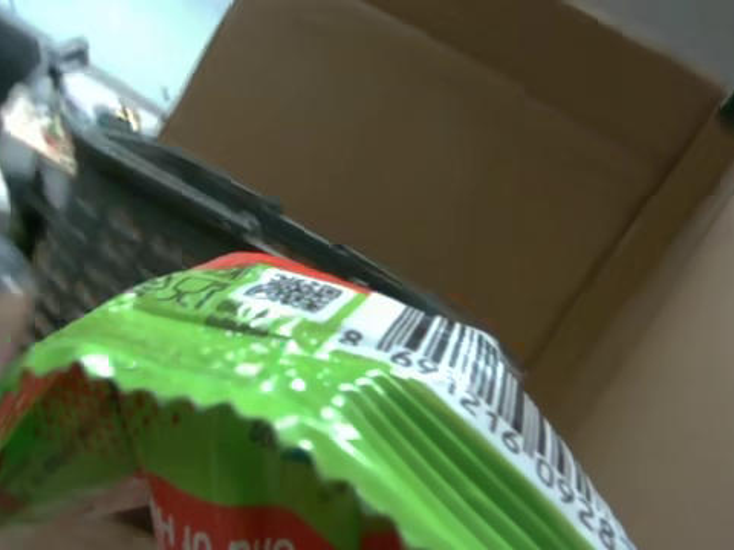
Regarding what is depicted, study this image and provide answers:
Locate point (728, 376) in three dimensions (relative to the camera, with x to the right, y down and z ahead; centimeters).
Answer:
(40.1, 11.3, 58.5)

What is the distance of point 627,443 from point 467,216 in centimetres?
38.0

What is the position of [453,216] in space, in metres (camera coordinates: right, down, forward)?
(0.134, -0.093, 0.798)

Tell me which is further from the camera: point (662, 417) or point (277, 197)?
point (277, 197)

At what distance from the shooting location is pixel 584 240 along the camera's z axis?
784mm

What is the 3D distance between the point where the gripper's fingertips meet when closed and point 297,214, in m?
0.732

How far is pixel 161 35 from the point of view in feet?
7.173

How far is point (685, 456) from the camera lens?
57.4 cm

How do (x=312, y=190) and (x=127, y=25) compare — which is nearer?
(x=312, y=190)

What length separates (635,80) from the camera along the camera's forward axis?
0.770 m

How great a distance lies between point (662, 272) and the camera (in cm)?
76.2

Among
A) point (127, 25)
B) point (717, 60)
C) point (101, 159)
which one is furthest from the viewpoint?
point (127, 25)

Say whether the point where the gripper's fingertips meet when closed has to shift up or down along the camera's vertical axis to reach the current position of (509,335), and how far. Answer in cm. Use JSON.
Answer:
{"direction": "down", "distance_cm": 6.0}

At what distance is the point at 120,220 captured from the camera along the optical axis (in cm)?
35.2

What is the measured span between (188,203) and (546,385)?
2.131 ft

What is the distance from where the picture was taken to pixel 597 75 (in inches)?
30.53

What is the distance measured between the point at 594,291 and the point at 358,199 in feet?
1.269

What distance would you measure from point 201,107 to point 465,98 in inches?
16.81

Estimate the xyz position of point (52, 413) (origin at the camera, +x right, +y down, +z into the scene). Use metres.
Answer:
(-0.039, 0.017, 0.058)

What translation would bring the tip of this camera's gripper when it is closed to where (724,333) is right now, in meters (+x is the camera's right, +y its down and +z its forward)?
(0.431, 0.035, 0.529)

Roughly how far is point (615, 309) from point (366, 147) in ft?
1.493

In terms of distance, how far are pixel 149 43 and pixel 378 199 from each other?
1963mm

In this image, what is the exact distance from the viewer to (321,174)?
80.1 cm

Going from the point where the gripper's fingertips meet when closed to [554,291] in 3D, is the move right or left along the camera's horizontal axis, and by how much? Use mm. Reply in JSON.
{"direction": "right", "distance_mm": 295}

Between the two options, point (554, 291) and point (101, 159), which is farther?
point (554, 291)

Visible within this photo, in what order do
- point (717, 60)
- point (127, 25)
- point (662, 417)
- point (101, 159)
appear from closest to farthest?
point (101, 159) < point (662, 417) < point (717, 60) < point (127, 25)

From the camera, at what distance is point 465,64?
78.7cm
